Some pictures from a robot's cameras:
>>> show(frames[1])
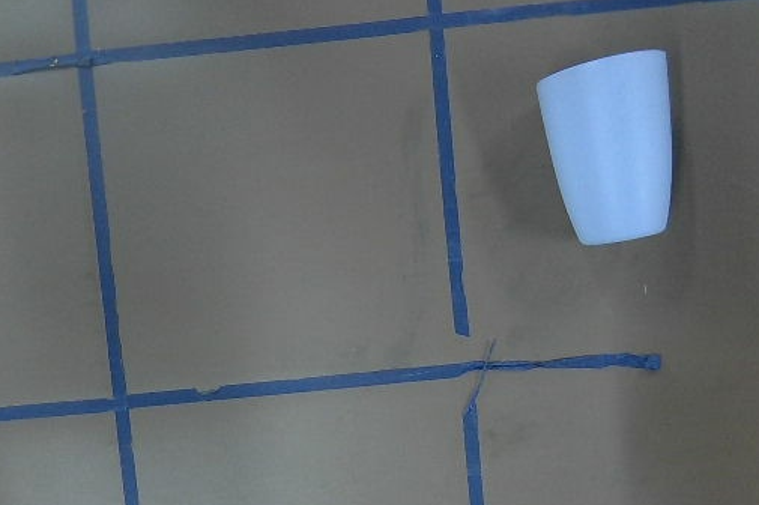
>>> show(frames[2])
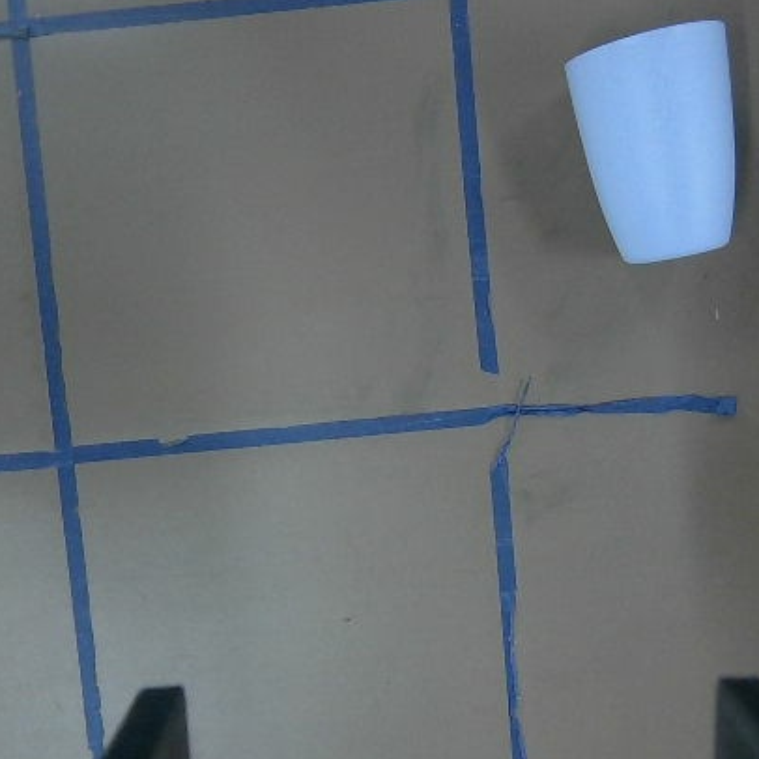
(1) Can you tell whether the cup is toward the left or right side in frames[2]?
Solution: right
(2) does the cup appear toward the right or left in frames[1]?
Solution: right
